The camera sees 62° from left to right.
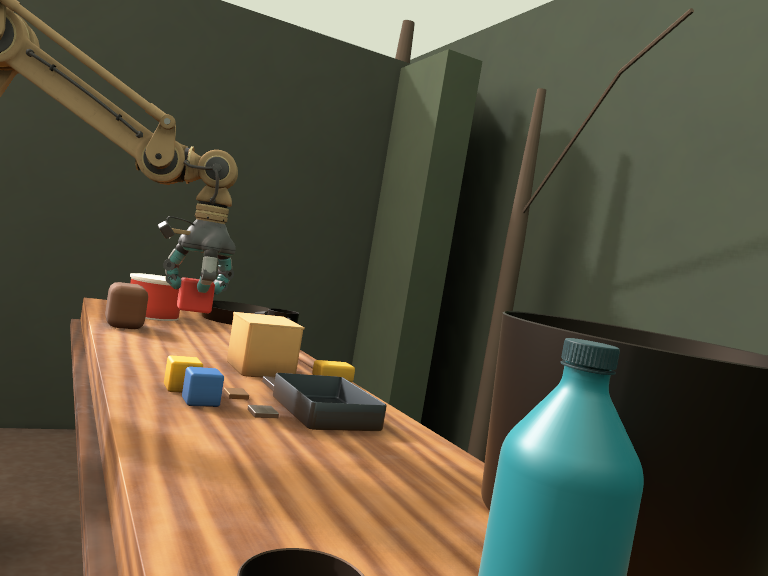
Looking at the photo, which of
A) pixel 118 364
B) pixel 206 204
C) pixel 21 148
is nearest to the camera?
pixel 206 204

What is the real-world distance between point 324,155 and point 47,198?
163.7 cm

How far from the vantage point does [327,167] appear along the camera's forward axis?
414.4 cm

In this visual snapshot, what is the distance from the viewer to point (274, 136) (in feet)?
13.004

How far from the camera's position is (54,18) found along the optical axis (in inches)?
132.39

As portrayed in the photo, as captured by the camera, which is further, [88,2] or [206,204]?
[88,2]

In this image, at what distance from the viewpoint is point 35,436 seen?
343.8cm

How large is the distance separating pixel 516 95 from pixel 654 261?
1.634 metres

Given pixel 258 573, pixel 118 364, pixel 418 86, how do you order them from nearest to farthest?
pixel 258 573, pixel 118 364, pixel 418 86

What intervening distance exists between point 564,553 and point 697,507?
0.492 ft

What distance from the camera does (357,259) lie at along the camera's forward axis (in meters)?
4.318

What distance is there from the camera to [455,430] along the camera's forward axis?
4245 mm

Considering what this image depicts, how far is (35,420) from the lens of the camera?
3547mm

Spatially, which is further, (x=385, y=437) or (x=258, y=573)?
(x=385, y=437)

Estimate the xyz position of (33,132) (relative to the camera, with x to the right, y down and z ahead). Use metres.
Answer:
(-1.869, -0.829, 3.381)

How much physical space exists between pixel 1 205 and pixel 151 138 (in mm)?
2764

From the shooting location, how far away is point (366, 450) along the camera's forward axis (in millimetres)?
1038

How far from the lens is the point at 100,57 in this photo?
3.481 meters

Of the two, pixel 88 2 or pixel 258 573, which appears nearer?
pixel 258 573

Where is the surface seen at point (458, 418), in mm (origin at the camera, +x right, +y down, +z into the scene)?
(497, 871, 4232)

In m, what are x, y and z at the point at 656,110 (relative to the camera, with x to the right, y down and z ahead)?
(1.334, -0.869, 3.105)

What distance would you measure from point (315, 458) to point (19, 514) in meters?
2.213

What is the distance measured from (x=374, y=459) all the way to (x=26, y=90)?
3274 millimetres
